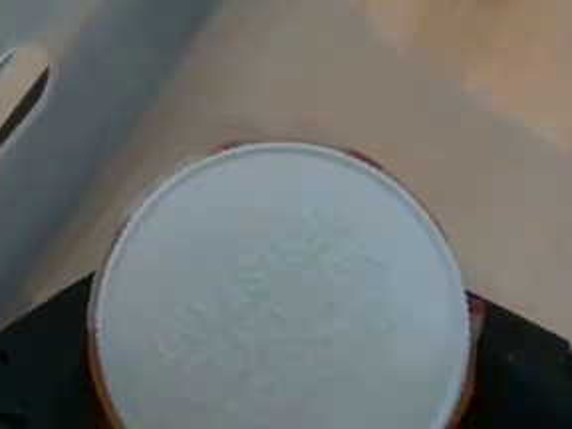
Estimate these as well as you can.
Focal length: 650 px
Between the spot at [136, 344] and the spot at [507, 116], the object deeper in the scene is the spot at [507, 116].
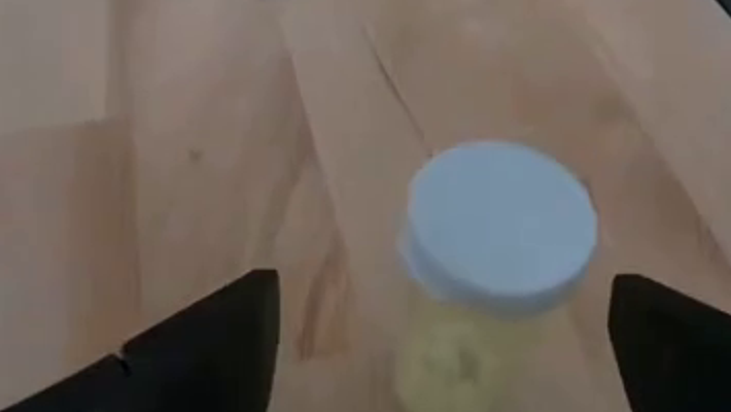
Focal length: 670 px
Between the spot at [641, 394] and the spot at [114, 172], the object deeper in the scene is the spot at [114, 172].
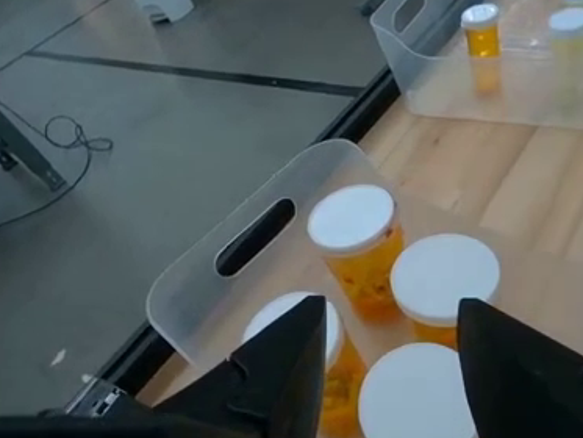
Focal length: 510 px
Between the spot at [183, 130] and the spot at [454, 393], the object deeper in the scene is the spot at [183, 130].
